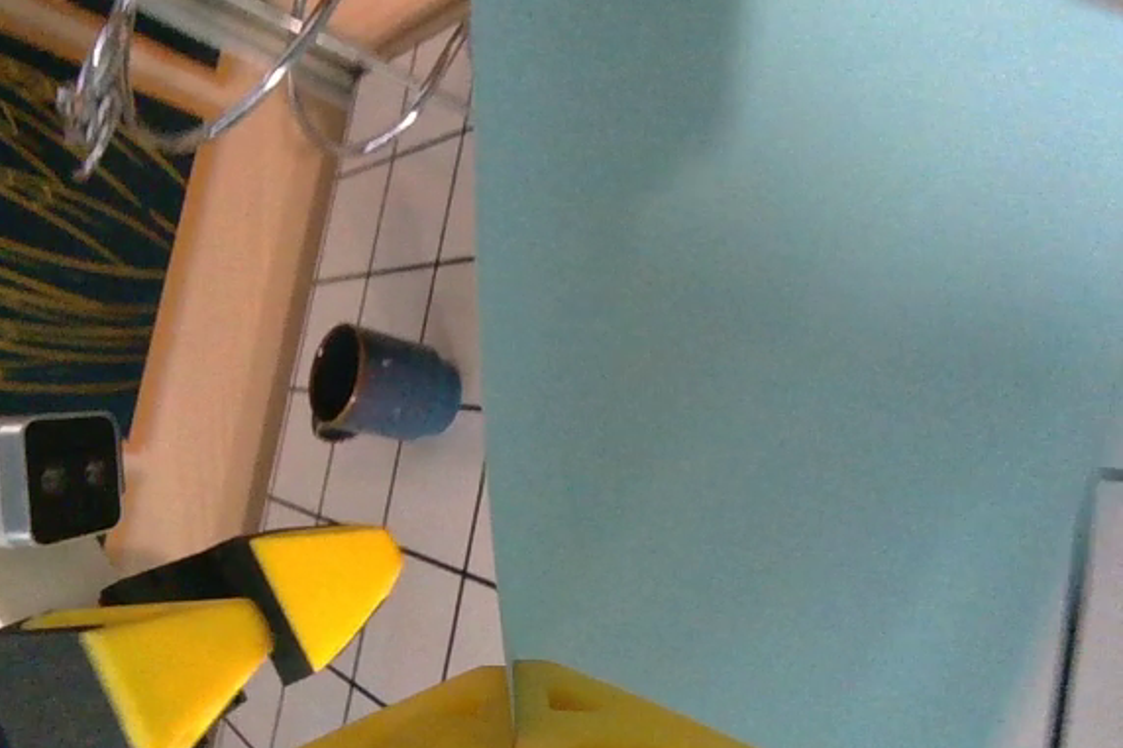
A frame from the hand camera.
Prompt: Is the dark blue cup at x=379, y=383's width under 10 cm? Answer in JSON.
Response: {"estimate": true}

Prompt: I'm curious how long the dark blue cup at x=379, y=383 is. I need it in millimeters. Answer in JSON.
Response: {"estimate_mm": 95}

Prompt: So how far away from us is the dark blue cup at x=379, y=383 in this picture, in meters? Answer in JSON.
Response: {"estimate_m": 0.455}

